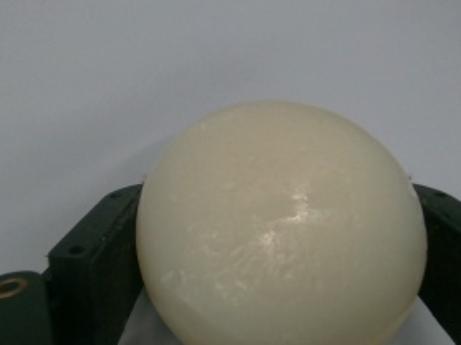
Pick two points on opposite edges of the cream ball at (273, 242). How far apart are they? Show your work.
True size ≈ 5.8 cm
Opposite edges: (138, 242), (425, 242)
Size in the image = 425 − 138 = 287 px
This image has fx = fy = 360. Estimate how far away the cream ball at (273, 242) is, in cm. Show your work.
Distance from the camera = focal length × true size / size in the image = 360 × 5.8 / 287 = 7.3 cm
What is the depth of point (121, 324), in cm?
7.6
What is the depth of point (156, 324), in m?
0.090
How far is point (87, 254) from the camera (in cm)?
6.5
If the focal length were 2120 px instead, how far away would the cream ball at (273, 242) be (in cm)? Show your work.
Distance from the camera = focal length × true size / size in the image = 2120 × 5.8 / 287 = 42.8 cm
